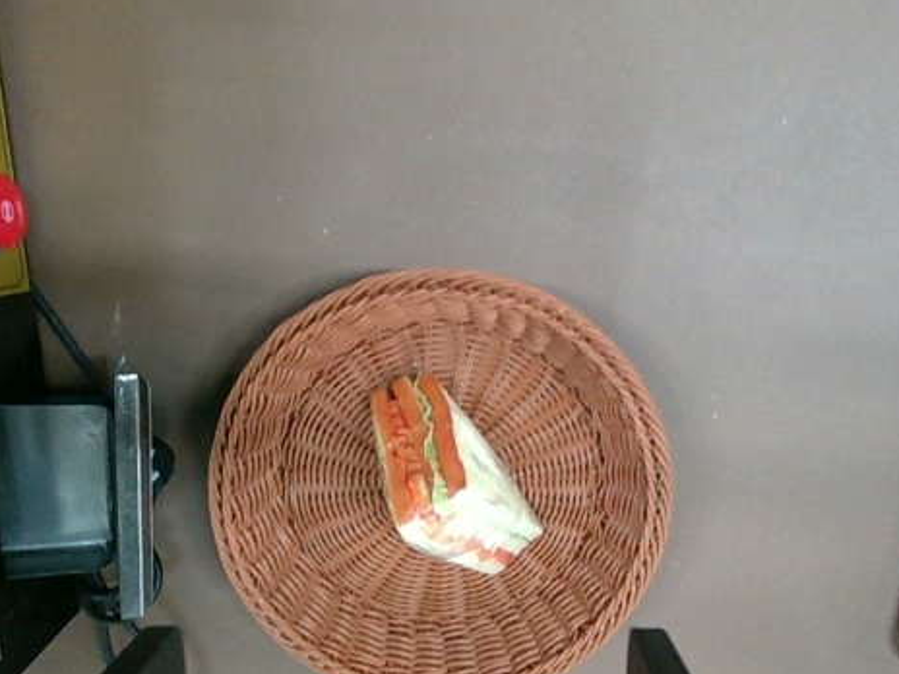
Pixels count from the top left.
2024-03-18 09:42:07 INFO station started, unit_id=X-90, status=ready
Input: Are the gripper fingertips closer than 20cm to the basket at <291, 506>? (Y/N)
Output: N
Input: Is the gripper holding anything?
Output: No, the gripper doesn't appear to be holding anything.
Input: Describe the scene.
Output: A round wicker basket sits on a plain grey-brown surface with a wrapped sandwich inside it. At the left edge there is some dark and metallic equipment with cables, and a red round part on a yellow panel. Two dark gripper tips show at the bottom of the view.
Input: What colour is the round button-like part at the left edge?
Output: Red
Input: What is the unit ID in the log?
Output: The unit ID is X-90.
